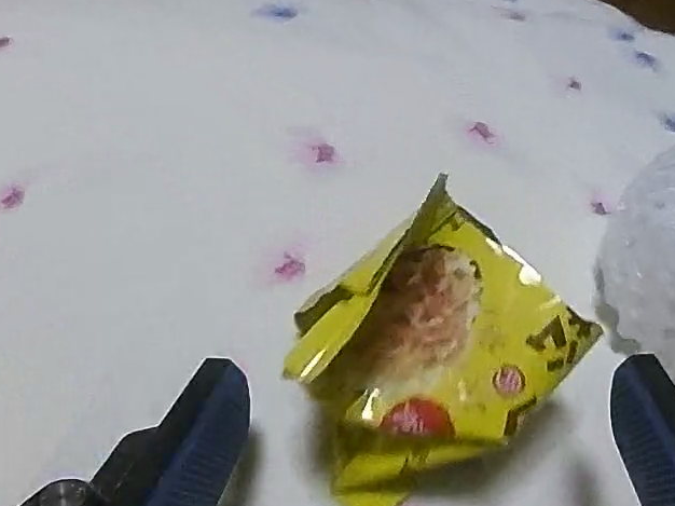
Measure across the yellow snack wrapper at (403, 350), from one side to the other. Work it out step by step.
True size ≈ 4.1 cm
Opposite edges: (335, 284), (501, 446)
Size in the image = √((501 − 335)² + (446 − 284)²) = 232 px
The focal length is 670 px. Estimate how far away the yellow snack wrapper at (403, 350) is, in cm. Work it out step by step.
Depth = focal length × true size / size in the image = 670 × 4.1 / 232 = 11.8 cm
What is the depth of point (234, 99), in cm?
18.9
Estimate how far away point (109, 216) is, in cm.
15.4
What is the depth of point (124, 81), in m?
0.183
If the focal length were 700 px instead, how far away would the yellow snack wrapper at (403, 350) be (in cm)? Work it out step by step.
Depth = focal length × true size / size in the image = 700 × 4.1 / 232 = 12.4 cm
